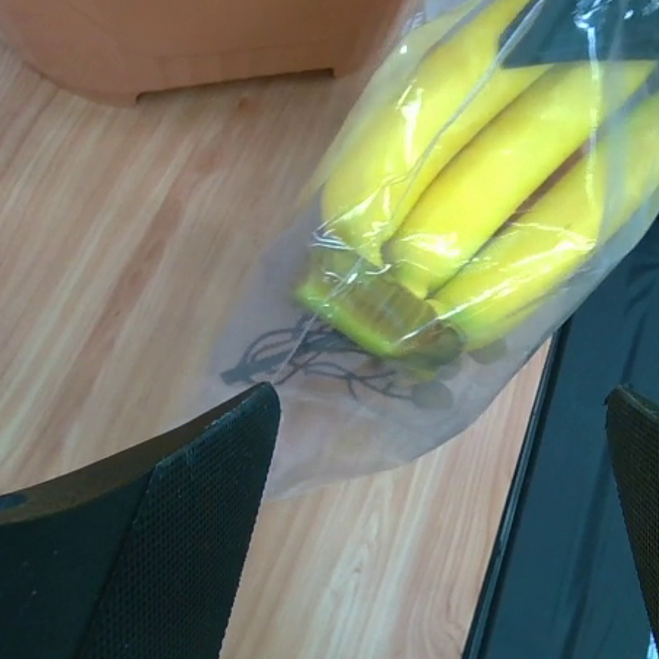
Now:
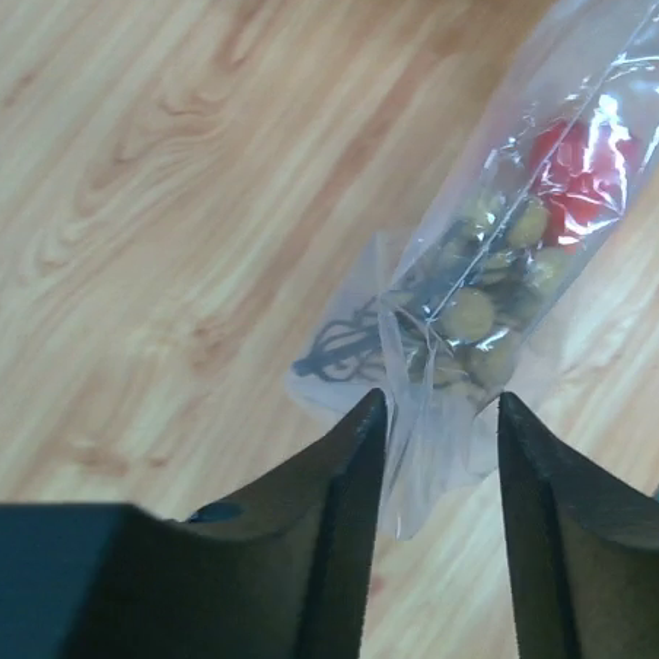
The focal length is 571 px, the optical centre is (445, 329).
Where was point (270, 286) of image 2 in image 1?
[55, 435]
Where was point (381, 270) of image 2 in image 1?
[181, 390]
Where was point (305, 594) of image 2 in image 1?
on the gripper
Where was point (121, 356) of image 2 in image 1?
out of view
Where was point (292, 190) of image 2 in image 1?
[64, 328]
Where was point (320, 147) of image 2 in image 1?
[89, 280]
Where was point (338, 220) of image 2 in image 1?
[124, 350]
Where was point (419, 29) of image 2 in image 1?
[176, 152]
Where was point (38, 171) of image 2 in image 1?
out of view
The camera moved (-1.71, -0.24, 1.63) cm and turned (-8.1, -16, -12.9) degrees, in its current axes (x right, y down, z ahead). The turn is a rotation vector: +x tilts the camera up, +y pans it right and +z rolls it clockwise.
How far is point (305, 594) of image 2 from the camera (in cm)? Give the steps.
In image 1: it moves with the camera, so can't triangulate
Depth: about 6.5 cm
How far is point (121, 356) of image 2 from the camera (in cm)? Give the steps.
In image 1: out of view, so can't triangulate
Depth: about 32.2 cm
